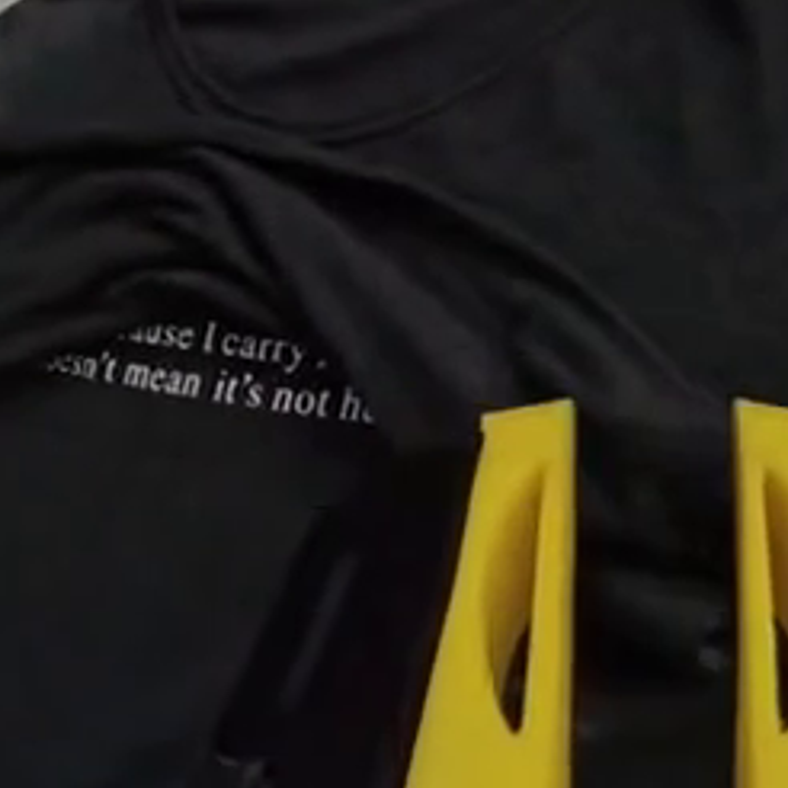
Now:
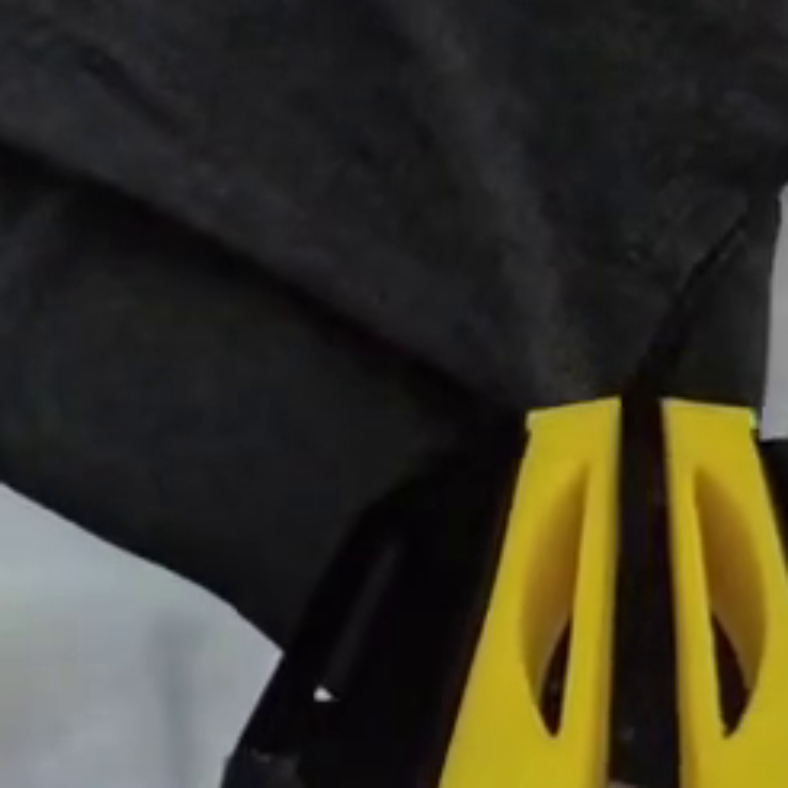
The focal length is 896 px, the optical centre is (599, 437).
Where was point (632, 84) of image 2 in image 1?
out of view
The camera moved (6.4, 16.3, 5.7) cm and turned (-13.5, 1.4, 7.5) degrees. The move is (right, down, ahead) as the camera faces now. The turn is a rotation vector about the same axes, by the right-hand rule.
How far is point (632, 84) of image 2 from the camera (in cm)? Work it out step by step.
Match in image 1: out of view, so can't triangulate
Depth ~ 18.6 cm
